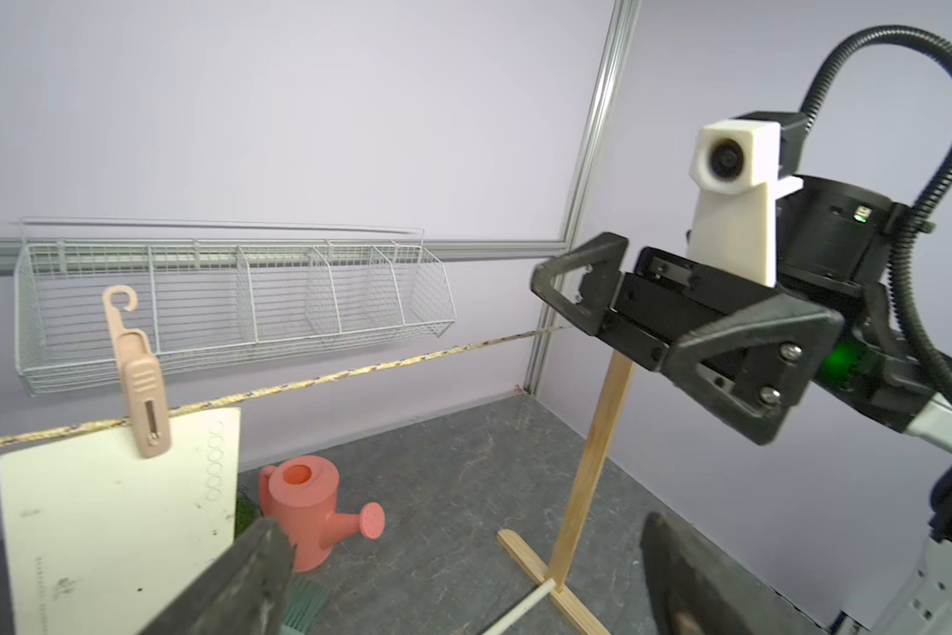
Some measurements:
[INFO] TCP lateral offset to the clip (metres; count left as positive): 0.146
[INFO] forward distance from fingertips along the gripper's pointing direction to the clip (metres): 0.100
